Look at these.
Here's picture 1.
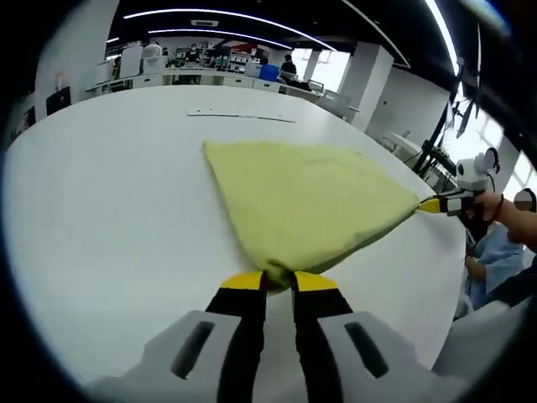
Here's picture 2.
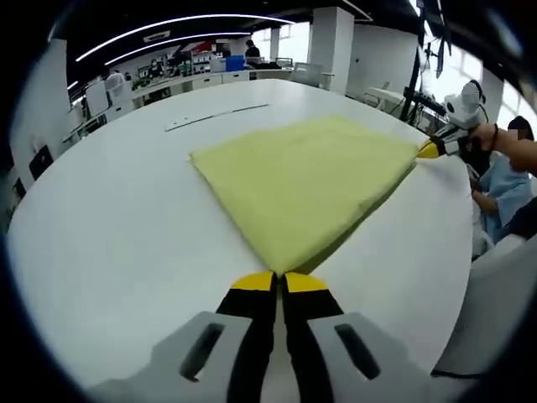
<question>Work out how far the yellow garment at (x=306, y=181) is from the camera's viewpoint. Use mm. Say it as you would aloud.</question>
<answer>One hundred ninety-seven millimetres</answer>
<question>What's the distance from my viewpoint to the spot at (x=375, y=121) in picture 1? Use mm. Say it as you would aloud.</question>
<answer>Four thousand eighty-three millimetres</answer>
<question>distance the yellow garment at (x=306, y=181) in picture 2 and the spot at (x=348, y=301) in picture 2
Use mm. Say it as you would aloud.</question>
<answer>One hundred thirty-three millimetres</answer>
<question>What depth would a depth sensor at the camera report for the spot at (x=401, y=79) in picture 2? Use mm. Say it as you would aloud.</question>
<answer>Two thousand seven hundred thirty-four millimetres</answer>
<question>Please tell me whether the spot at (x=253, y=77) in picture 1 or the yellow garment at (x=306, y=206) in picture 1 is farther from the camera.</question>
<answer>The spot at (x=253, y=77) in picture 1</answer>
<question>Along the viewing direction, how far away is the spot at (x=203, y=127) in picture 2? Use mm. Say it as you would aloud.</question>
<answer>Three hundred forty millimetres</answer>
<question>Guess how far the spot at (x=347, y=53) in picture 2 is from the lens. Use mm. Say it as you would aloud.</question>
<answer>Two thousand nine hundred eighty-eight millimetres</answer>
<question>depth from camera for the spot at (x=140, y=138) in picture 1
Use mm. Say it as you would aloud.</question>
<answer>Two hundred nineteen millimetres</answer>
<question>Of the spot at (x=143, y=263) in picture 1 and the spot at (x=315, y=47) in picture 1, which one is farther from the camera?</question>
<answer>The spot at (x=315, y=47) in picture 1</answer>
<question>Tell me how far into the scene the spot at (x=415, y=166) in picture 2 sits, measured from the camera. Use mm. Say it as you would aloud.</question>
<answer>Two hundred sixty-six millimetres</answer>
